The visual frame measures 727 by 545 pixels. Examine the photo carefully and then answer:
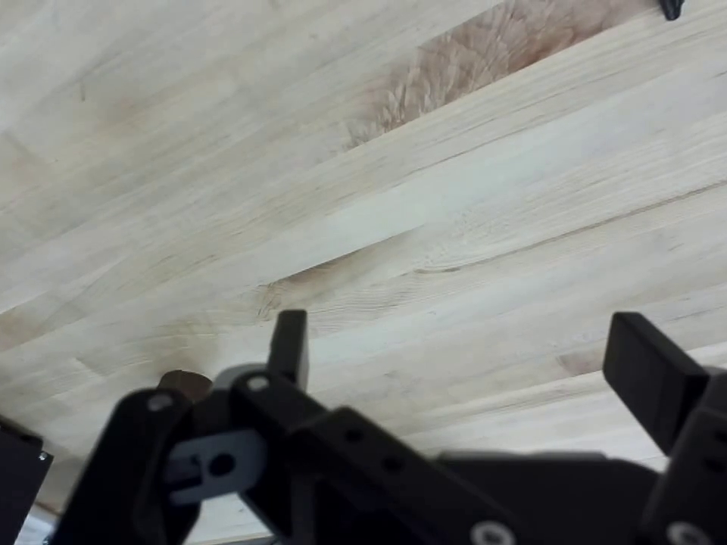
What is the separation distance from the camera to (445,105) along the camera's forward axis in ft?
1.162

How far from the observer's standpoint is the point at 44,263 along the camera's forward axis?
0.482 metres

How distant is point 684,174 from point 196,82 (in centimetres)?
33.1

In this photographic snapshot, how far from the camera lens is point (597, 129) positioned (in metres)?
0.361

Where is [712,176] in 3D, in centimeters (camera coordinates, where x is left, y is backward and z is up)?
(-23.8, -38.3, 6.5)

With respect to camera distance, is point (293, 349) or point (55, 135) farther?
point (55, 135)

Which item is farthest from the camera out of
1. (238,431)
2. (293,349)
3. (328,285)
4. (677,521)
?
(328,285)

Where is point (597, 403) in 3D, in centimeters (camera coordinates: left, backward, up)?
(-25.1, -60.1, -14.1)

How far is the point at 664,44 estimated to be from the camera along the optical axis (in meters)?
0.320

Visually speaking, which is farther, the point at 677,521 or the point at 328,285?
the point at 328,285

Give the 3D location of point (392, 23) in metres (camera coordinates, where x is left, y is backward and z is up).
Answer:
(-0.017, -0.319, 0.143)

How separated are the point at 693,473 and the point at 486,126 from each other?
1.013ft

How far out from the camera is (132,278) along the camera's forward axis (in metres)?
0.492

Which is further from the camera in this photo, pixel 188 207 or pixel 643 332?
pixel 188 207

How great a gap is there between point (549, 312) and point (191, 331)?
0.339m

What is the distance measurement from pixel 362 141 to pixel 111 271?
262 mm

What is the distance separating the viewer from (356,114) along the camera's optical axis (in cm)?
36.3

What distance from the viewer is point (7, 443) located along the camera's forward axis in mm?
692

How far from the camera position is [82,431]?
717mm

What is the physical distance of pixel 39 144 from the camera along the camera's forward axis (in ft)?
1.286

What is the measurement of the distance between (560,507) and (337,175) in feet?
1.095

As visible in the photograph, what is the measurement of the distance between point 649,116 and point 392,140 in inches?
6.38

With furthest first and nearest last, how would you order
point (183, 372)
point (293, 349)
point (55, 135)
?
1. point (183, 372)
2. point (55, 135)
3. point (293, 349)
